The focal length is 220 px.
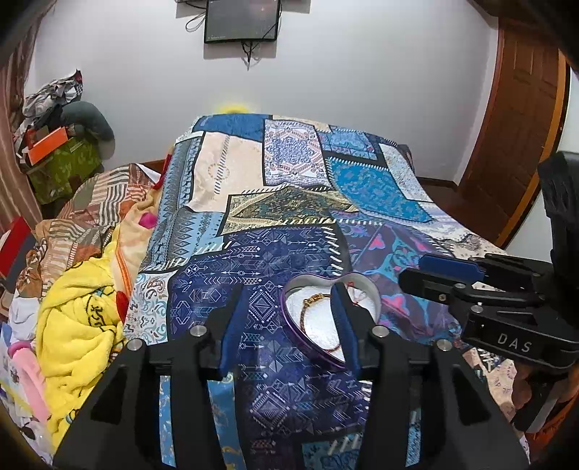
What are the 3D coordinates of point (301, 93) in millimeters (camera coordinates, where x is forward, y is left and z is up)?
(1171, -71, 856)

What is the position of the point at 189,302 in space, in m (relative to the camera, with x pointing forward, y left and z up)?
(0.211, 0.108, -0.073)

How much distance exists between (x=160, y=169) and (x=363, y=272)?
80.6 cm

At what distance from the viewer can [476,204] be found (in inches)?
59.84

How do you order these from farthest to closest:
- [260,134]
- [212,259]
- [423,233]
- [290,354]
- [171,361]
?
[260,134] → [423,233] → [212,259] → [290,354] → [171,361]

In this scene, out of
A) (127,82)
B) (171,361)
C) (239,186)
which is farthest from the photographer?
(127,82)

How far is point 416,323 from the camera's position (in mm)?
223

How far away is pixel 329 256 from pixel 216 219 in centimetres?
18.8

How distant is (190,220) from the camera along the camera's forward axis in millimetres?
328

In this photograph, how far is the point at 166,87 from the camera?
0.966 meters

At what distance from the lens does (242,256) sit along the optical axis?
0.251m

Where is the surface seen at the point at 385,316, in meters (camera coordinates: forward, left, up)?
(0.227, -0.110, -0.097)

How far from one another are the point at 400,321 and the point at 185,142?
0.598m

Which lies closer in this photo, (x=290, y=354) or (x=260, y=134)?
(x=290, y=354)

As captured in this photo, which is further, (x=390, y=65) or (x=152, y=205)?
(x=390, y=65)

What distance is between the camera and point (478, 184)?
4.830 ft

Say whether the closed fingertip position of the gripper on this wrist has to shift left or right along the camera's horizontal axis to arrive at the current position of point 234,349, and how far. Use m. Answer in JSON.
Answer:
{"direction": "left", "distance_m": 0.022}

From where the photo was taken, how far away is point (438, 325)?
0.739ft

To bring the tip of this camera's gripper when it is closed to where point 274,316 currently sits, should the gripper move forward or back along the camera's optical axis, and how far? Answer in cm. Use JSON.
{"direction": "forward", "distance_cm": 8.4}

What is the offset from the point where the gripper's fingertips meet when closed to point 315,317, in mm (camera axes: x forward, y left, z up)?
(65, -24, -44)

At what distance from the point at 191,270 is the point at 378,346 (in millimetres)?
223

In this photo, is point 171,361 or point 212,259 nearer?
point 171,361

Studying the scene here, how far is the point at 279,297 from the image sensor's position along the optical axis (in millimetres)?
230

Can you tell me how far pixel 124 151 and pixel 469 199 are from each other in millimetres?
2924

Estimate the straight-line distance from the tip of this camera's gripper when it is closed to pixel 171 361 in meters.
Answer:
0.083

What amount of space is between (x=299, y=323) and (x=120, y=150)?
166.0 centimetres

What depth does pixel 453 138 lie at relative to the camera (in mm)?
1478
